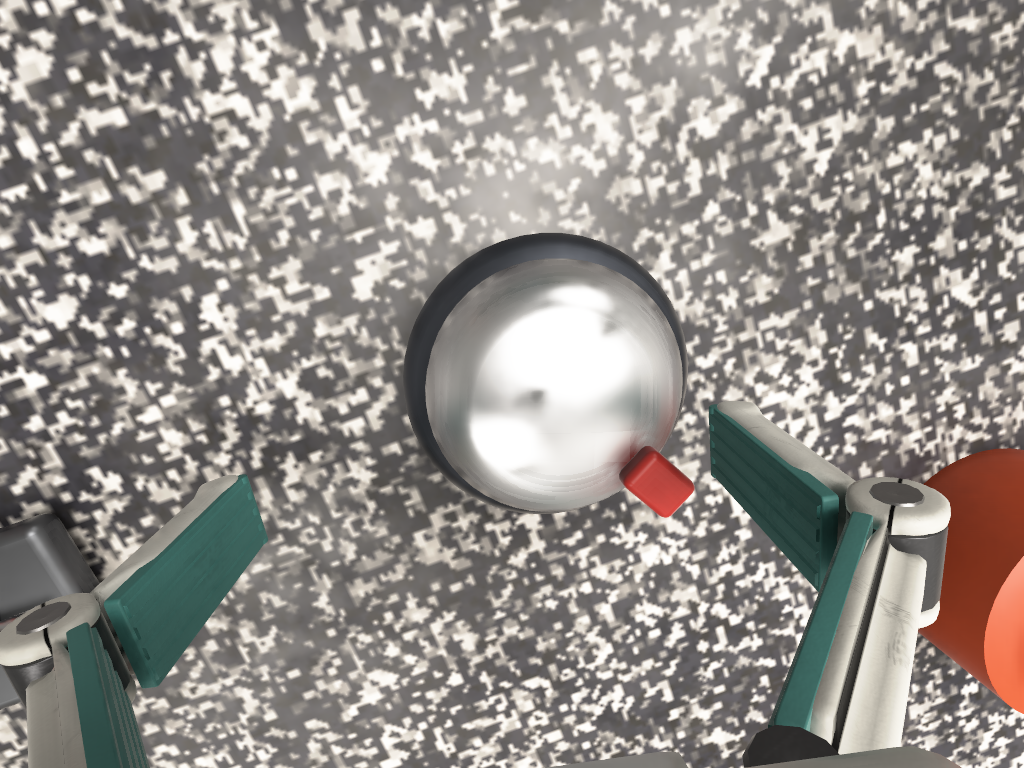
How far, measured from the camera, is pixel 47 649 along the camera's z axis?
0.336 feet

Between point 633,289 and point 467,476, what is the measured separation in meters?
0.085

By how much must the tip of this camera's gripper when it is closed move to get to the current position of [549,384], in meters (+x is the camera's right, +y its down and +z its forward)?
(0.021, -0.028, 0.001)

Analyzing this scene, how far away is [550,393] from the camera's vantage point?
0.562 ft

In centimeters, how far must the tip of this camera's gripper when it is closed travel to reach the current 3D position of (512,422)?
1.9

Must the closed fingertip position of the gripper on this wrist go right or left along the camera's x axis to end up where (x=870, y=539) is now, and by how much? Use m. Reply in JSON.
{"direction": "right", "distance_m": 0.074}

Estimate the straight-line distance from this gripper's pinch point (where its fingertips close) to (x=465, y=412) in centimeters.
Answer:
2.0

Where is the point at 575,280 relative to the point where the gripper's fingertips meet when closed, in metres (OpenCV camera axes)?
(0.030, -0.061, 0.000)

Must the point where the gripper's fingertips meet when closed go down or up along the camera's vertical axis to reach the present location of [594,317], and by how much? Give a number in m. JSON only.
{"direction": "up", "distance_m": 0.049}

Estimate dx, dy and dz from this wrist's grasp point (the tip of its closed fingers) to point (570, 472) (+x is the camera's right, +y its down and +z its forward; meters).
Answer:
(0.029, 0.001, 0.009)

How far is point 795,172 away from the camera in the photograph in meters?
0.213

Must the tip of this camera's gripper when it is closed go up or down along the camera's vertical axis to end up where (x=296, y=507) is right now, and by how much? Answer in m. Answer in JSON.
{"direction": "down", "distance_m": 0.024}

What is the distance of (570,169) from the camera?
0.670ft

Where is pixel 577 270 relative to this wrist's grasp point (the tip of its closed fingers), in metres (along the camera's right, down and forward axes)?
(0.031, -0.065, 0.004)

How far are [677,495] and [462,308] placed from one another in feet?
0.308

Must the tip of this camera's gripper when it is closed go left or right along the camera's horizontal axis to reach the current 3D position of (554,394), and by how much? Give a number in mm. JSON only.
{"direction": "right", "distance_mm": 23}

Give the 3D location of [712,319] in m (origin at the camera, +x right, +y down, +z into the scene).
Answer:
(0.084, -0.027, 0.224)

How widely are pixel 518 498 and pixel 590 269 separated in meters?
0.081

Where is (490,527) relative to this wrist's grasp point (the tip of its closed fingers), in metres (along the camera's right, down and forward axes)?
(0.000, 0.035, 0.065)

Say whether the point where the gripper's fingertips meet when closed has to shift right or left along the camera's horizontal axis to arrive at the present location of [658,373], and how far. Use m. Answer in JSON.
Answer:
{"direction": "right", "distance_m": 0.057}
